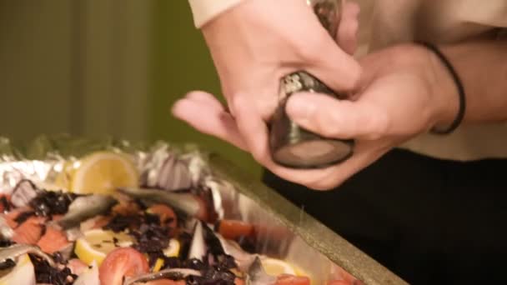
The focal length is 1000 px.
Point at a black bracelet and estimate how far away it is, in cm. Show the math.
Location: (458, 87)
Opposite edges: (434, 45), (457, 127)
Size in the image = √((457 − 434)² + (127 − 45)²) = 85 px
Real size ≈ 5.9 cm
Distance = focal length × real size ÷ size in the image = 1000 × 5.9 ÷ 85 = 69.4 cm
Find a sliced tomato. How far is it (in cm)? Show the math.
Location: (235, 229)
Opposite edges: (218, 227), (253, 230)
Size in the image = √((253 − 218)² + (230 − 227)²) = 35 px
Real size ≈ 2.9 cm
Distance = focal length × real size ÷ size in the image = 1000 × 2.9 ÷ 35 = 82.9 cm
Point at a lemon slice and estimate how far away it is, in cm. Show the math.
Location: (103, 173)
Opposite edges: (72, 179), (136, 168)
Size in the image = √((136 − 72)² + (179 − 168)²) = 65 px
Real size ≈ 5.7 cm
Distance = focal length × real size ÷ size in the image = 1000 × 5.7 ÷ 65 = 87.7 cm
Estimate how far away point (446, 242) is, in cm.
76.6
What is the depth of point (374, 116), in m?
0.59
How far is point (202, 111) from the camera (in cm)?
64.8
